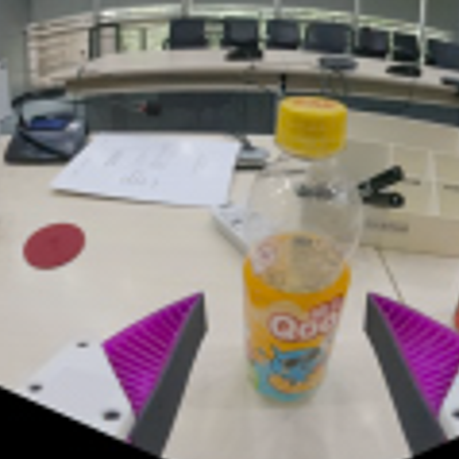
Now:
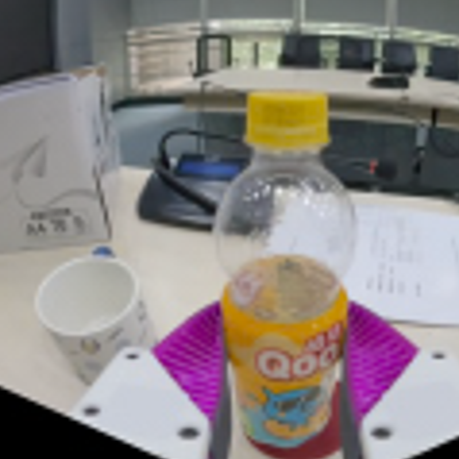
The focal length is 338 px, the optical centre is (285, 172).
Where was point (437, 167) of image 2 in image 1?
hidden
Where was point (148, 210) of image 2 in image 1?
[10, 155]
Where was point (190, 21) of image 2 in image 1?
[85, 12]
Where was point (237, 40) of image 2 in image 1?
[126, 27]
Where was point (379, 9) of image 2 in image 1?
out of view
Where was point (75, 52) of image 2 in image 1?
out of view
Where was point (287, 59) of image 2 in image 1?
[172, 43]
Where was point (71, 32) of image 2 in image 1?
out of view
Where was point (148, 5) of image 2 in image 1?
out of view
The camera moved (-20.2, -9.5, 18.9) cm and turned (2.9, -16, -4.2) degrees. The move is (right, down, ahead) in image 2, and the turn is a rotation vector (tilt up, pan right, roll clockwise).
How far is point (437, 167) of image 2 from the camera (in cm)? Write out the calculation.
Match in image 1: hidden, so can't triangulate
Depth ≈ 179.2 cm
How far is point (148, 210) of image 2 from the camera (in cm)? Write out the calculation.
Match in image 1: (10, 155)
Lens distortion: too large to triangulate
Depth ≈ 46.3 cm
